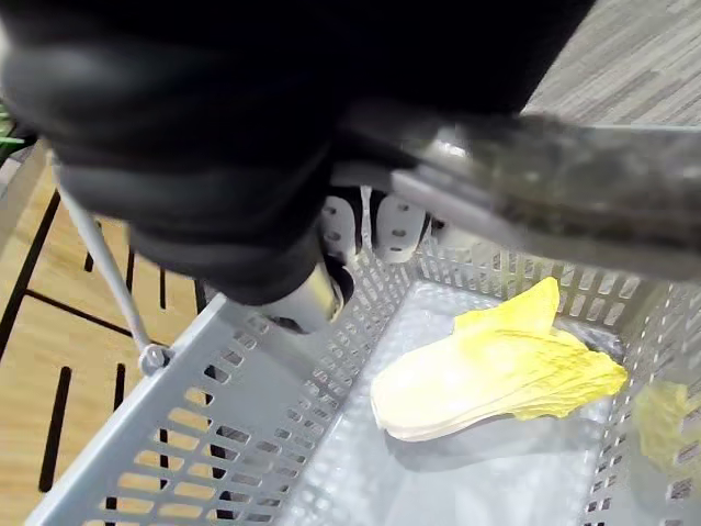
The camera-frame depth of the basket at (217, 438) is 19.9 cm.
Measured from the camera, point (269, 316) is 9.4 cm away.
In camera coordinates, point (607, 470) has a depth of 21.3 cm.
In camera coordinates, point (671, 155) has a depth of 4.9 cm.
